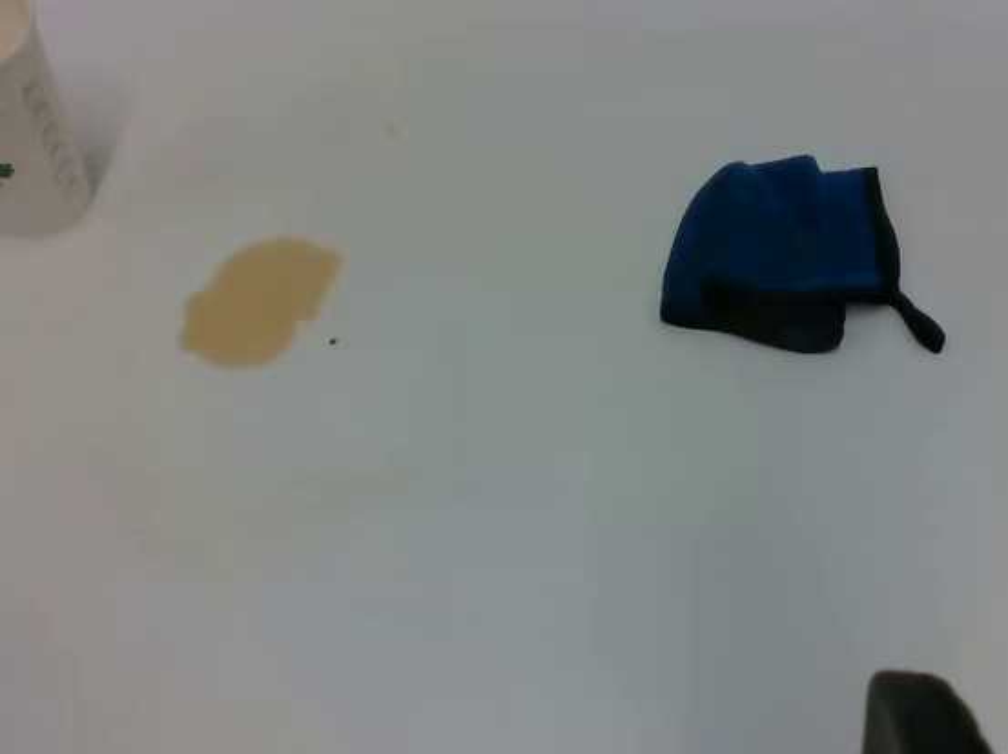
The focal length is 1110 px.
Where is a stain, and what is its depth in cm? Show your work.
Pixel: (261, 301)
Edge pixels: (203, 360), (316, 241)
Size in the image = sqrt((316 - 203)^2 + (360 - 241)^2) = 164 px
Physical size: about 9.7 cm
Depth = focal length * physical size / size in the image = 1110 * 9.7 / 164 = 65.7 cm
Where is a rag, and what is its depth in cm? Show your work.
Pixel: (782, 255)
Edge pixels: (669, 254), (899, 254)
Size in the image = 899 - 669 = 230 px
Physical size: about 12.7 cm
Depth = focal length * physical size / size in the image = 1110 * 12.7 / 230 = 61.3 cm
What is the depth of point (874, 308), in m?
0.605
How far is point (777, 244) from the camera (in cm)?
61.2
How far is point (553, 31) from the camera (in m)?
0.740
